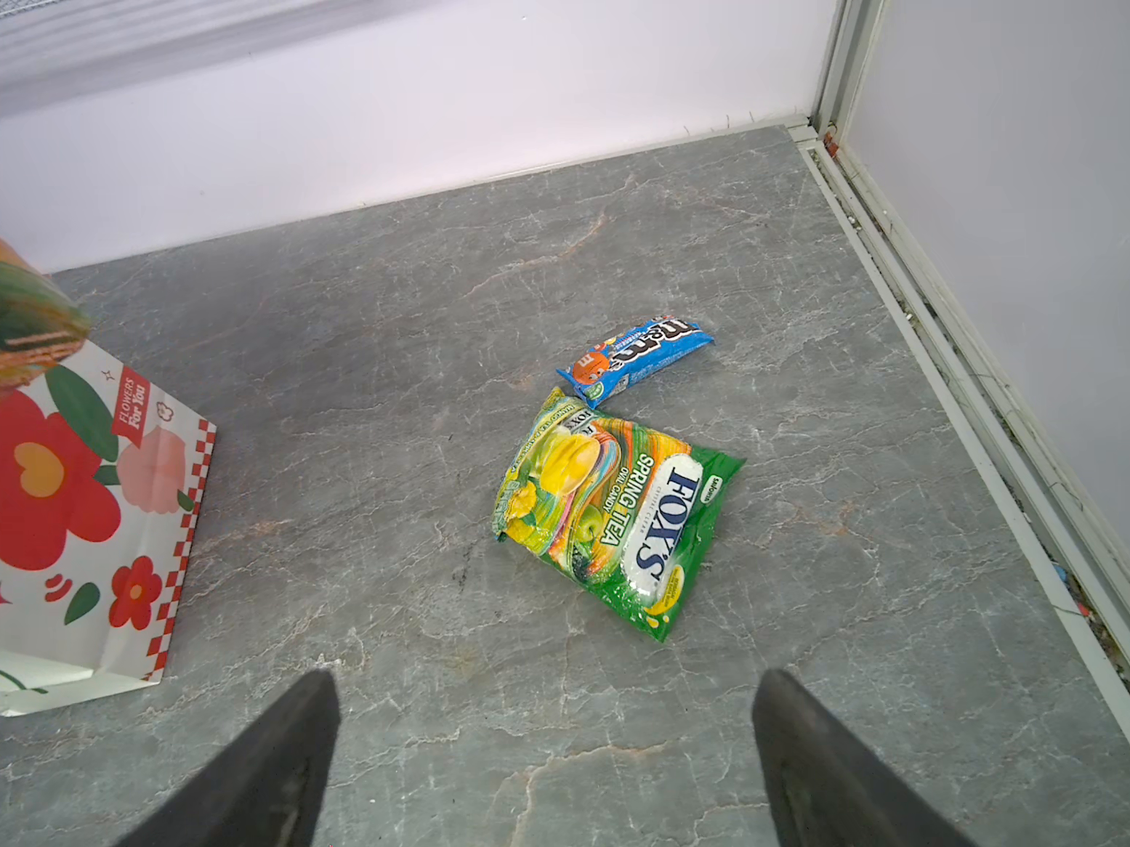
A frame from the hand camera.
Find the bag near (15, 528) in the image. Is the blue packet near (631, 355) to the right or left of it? Right.
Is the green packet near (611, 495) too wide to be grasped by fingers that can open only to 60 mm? Yes.
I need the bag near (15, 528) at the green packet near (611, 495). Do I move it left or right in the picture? Right.
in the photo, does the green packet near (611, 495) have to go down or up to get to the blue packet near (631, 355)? Up.
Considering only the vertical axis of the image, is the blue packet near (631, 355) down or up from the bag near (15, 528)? Up.
